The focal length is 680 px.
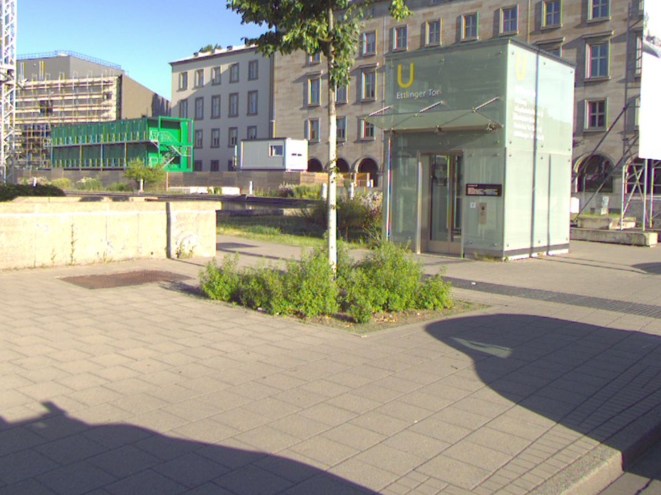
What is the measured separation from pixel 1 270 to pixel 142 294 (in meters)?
2.44

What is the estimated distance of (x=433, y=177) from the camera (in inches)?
606

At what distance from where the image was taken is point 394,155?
15.5 metres

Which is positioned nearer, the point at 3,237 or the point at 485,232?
the point at 3,237

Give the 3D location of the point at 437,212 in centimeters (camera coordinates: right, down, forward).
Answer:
(232, -77, 1589)

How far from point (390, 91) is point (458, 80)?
1.60 m

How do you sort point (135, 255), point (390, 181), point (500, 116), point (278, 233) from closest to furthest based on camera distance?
1. point (135, 255)
2. point (500, 116)
3. point (390, 181)
4. point (278, 233)

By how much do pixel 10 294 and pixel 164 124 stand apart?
70932 mm

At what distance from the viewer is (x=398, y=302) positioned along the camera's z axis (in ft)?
25.8

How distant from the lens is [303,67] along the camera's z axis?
245ft

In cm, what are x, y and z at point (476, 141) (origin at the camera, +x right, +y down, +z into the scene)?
(288, -208, 1434)

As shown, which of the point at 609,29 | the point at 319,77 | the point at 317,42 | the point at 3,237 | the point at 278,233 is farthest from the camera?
the point at 319,77

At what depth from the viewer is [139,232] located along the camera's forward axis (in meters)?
10.7

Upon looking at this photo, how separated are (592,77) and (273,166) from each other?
1060 inches

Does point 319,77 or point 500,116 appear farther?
point 319,77

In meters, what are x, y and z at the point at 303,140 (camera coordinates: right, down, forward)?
(-2.57, -9.67, 63.92)

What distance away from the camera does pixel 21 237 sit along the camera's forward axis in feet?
29.9

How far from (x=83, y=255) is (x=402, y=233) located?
25.3 feet

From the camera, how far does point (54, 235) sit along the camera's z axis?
375 inches

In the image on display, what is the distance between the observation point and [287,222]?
19.0 meters

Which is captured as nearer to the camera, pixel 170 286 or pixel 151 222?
pixel 170 286

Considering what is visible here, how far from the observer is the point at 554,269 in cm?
1253

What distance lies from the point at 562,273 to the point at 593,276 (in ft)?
1.50
